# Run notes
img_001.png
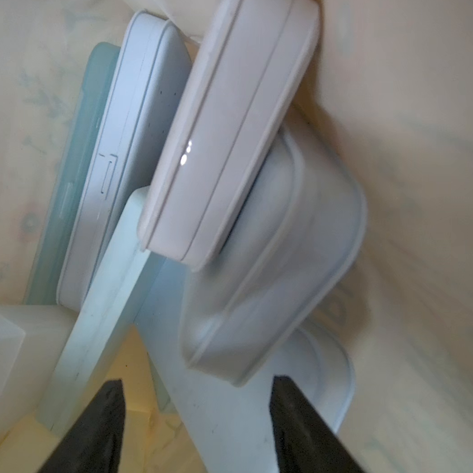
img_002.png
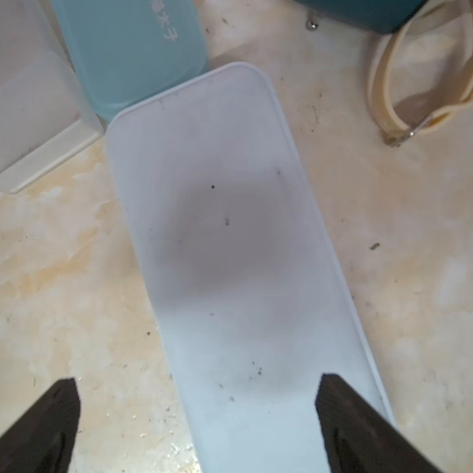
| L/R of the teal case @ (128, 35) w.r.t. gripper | left |
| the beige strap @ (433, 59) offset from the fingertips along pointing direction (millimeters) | 117 |
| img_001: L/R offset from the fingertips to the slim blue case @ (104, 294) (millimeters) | left: 54 |
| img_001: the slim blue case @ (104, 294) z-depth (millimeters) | 178 |
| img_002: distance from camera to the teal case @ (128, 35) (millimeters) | 172 |
